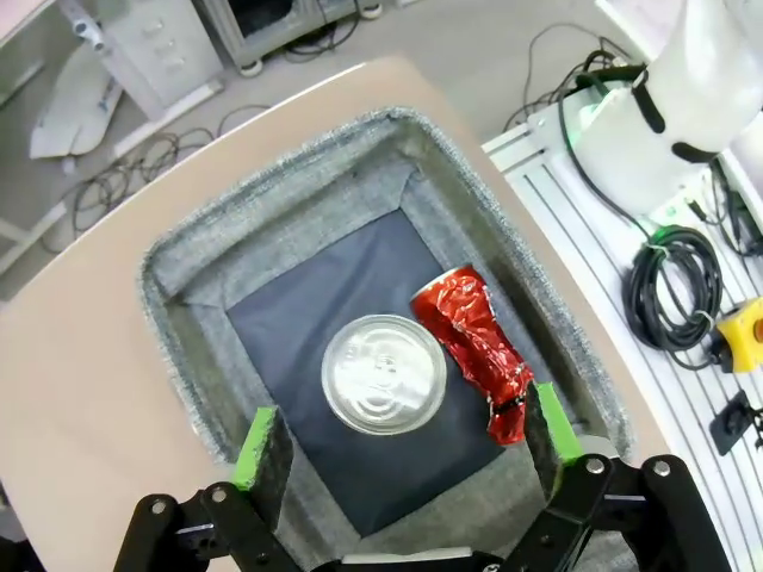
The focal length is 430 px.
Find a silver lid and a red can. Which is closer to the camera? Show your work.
Silver lid: pixel (383, 374), depth ≈ 18.7 cm
Red can: pixel (451, 306), depth ≈ 27.2 cm
Depths: 18.7 < 27.2
Closer to the camera: silver lid
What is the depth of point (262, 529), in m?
0.084
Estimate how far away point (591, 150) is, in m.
0.447
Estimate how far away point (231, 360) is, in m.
0.310
